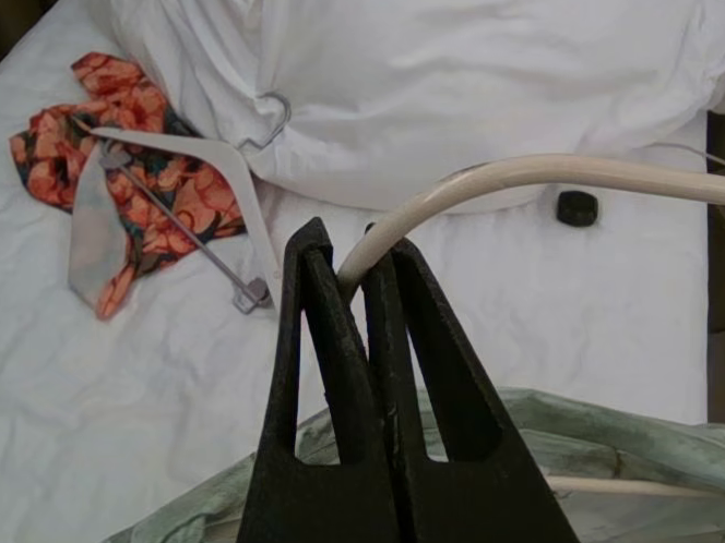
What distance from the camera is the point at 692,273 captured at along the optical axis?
39.61 inches

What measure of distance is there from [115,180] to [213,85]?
20.1 cm

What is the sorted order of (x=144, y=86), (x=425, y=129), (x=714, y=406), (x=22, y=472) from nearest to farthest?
(x=22, y=472)
(x=425, y=129)
(x=144, y=86)
(x=714, y=406)

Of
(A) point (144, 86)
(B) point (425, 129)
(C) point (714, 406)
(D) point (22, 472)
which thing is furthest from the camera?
(C) point (714, 406)

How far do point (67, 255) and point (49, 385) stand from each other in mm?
205

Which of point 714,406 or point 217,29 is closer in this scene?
point 217,29

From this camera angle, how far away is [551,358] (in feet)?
2.945

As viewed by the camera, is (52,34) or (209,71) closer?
(209,71)

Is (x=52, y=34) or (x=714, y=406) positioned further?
(x=714, y=406)

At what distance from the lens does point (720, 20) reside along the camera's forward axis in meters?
0.974

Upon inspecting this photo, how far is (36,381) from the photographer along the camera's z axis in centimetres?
84.2

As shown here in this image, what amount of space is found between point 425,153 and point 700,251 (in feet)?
1.412

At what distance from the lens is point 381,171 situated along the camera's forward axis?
3.131 ft

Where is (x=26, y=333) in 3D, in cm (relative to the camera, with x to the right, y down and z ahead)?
(-44.0, 8.0, 88.2)

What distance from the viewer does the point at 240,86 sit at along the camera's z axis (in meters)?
0.973

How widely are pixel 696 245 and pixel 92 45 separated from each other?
3.397ft

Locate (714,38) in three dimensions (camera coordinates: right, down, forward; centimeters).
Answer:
(46.4, -31.0, 97.0)

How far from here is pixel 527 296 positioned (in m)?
0.953

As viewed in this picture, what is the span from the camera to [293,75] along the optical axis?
947mm

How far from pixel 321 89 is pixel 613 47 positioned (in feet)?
1.224

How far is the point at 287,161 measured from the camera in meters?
0.968

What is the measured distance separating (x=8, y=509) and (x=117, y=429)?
0.144 metres

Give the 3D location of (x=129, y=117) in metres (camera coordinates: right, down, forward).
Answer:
(-0.364, -0.240, 1.063)
